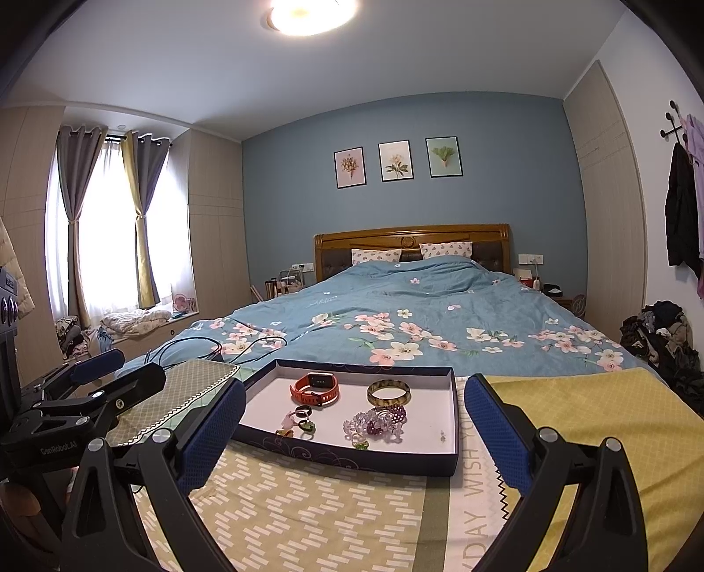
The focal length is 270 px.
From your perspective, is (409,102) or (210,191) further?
(210,191)

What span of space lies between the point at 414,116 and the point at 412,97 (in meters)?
0.243

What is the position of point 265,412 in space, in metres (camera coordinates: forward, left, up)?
(0.349, 0.126, -0.152)

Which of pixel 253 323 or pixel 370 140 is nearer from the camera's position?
pixel 253 323

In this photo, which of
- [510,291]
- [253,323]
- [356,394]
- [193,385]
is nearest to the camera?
[356,394]

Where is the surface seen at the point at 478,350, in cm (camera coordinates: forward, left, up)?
(68.7, -34.6, -12.8)

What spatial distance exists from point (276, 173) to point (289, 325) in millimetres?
2251

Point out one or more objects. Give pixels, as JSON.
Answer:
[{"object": "orange watch", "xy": [315, 386]}, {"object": "tortoiseshell bangle", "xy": [388, 393]}, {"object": "purple bead bracelet", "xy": [374, 424]}, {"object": "dark blue tray", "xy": [452, 404]}]

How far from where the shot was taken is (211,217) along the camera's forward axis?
2440 mm

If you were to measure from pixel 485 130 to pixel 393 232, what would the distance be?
1.373 m

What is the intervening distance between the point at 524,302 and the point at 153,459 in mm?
1353

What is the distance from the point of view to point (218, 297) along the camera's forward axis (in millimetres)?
2588

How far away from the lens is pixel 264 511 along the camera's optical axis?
0.182m

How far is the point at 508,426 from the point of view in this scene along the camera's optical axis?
71 millimetres

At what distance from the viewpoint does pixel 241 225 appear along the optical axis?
2.890 m

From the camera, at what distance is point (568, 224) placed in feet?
5.982

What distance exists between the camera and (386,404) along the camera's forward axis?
0.347 meters

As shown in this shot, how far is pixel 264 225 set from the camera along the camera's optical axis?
9.360 feet
